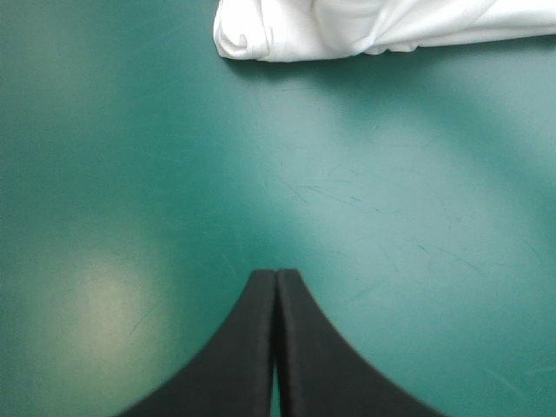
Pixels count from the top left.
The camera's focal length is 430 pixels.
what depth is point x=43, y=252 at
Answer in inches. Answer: It's about 12.8 inches away.
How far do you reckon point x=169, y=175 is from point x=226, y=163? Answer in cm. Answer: Close to 4.4 centimetres.
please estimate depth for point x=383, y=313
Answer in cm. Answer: 31.3 centimetres or so.
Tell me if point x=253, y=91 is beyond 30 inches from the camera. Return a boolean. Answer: False
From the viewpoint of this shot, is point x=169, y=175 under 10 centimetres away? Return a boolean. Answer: False
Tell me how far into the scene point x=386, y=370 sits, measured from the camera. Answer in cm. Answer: Its depth is about 30.9 centimetres.
